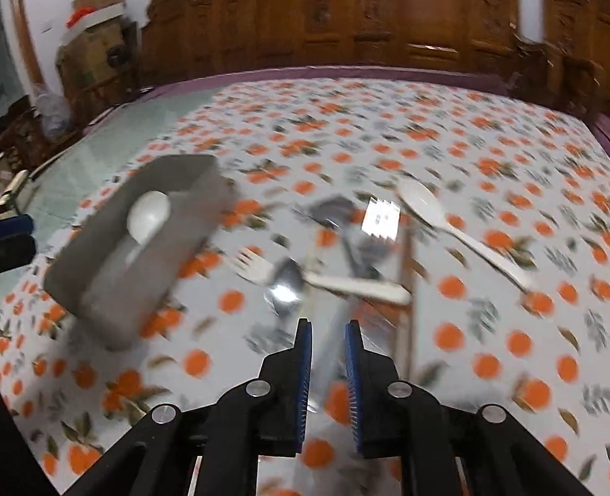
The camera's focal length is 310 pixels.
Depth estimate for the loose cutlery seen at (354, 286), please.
About 222mm
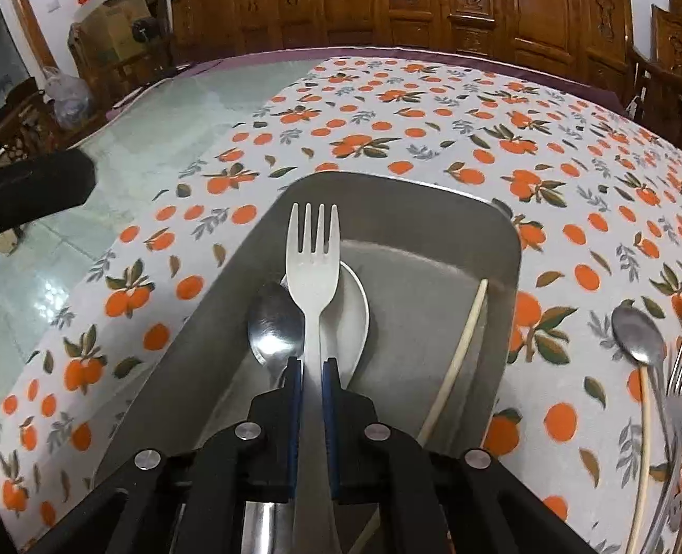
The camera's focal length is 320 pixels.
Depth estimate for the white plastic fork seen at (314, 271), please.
About 156mm
